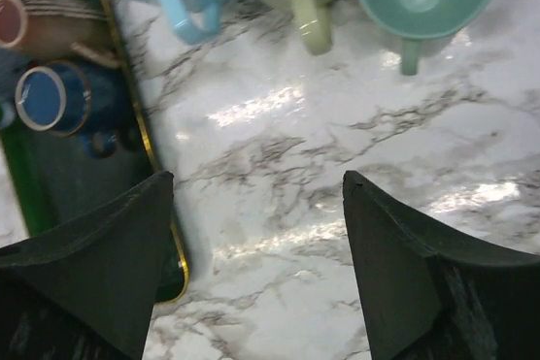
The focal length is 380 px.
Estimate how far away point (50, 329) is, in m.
0.066
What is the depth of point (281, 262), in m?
0.342
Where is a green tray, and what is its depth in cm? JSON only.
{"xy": [59, 182], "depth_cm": 41.1}
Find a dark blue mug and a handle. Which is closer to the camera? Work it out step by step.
Dark blue mug: pixel (66, 98), depth ≈ 29.7 cm
Handle: pixel (312, 17), depth ≈ 23.6 cm
Compare the depths: 23.6 < 29.7
Closer: handle
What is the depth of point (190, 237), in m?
0.369
